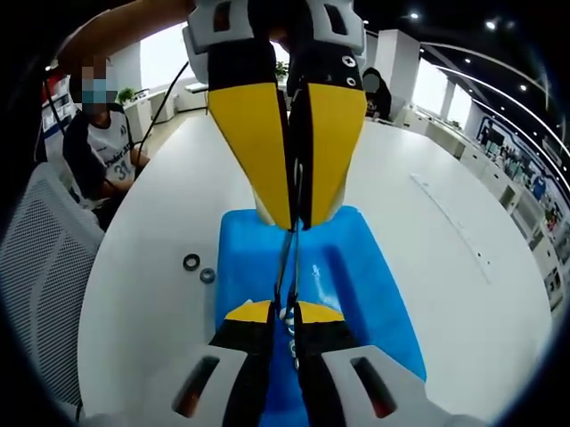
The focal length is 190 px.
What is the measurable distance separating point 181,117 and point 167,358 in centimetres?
444.7

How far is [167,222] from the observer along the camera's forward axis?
203mm

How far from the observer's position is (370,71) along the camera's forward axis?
4.863 ft

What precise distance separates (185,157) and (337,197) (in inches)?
14.40

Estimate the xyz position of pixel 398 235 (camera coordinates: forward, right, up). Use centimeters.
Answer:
(22.3, 14.9, -2.4)

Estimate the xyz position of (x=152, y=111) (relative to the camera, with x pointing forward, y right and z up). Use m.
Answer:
(2.691, -2.796, 2.188)

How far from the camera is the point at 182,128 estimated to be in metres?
0.467

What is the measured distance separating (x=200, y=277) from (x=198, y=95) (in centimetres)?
461.5

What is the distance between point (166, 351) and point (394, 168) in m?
0.487

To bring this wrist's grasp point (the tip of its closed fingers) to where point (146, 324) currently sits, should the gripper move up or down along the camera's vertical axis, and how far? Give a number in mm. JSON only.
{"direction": "down", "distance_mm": 35}

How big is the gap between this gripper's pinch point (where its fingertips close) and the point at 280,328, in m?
0.031

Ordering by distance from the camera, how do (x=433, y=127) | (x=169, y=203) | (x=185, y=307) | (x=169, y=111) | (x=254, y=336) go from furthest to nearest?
1. (x=169, y=111)
2. (x=433, y=127)
3. (x=169, y=203)
4. (x=185, y=307)
5. (x=254, y=336)

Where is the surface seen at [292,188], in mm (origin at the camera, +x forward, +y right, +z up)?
(61, 1, 10)

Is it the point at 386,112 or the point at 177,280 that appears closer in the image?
the point at 177,280

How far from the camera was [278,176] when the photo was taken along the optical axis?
0.055 meters

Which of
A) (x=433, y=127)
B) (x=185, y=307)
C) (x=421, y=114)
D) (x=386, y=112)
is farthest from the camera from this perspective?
(x=421, y=114)

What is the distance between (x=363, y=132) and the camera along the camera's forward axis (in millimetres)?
534

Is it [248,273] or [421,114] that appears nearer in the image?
[248,273]

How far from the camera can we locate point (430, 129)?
6.747 feet

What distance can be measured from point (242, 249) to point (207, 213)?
8.3 cm

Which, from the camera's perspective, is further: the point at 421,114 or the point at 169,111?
the point at 169,111

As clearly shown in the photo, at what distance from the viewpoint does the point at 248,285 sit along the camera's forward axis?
16.1 centimetres

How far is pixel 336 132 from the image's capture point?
5.3 centimetres

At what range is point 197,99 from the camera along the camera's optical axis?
3.320 meters

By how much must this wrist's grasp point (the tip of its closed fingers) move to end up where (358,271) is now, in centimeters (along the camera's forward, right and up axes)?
(3.1, 5.9, 1.3)

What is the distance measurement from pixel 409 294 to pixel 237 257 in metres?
0.184

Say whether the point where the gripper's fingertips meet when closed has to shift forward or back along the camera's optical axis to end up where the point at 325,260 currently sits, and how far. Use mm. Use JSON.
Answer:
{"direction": "forward", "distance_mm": 60}
